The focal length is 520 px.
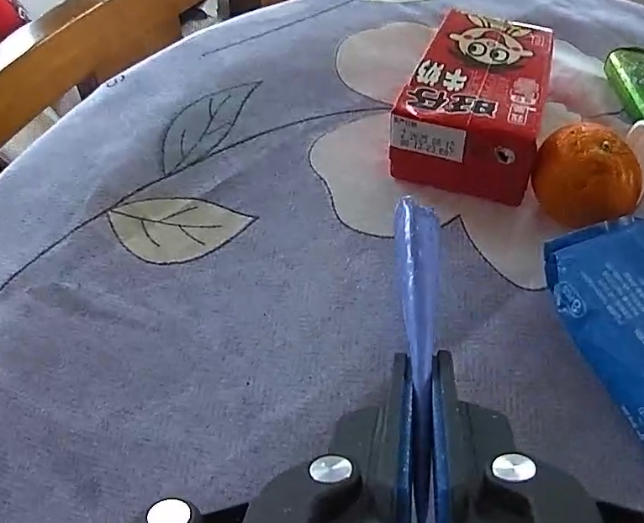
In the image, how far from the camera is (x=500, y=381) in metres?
0.130

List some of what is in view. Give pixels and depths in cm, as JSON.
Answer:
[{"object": "tablecloth", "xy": [140, 354], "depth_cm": 14.2}, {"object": "thin blue-violet plastic bag", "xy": [418, 278], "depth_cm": 11.9}]

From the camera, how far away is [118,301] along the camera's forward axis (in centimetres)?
15.3

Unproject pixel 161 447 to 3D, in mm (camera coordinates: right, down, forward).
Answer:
(-44, 48, 126)

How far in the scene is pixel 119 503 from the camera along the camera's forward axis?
117mm

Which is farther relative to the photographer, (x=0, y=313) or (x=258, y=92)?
(x=258, y=92)

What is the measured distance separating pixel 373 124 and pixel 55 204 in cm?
12.6

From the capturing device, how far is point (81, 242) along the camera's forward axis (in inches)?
6.51

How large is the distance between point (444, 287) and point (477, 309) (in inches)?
0.48

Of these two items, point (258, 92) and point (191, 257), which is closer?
point (191, 257)

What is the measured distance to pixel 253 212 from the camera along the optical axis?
171 mm

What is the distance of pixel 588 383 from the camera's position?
0.126 metres

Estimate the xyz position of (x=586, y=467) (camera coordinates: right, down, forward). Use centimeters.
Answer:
(6.5, 5.3, 11.1)

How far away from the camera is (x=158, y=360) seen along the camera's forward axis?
0.463ft

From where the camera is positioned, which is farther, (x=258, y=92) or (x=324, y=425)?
(x=258, y=92)

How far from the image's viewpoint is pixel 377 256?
158 millimetres

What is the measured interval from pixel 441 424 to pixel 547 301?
77mm

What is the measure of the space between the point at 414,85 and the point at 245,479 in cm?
13.0
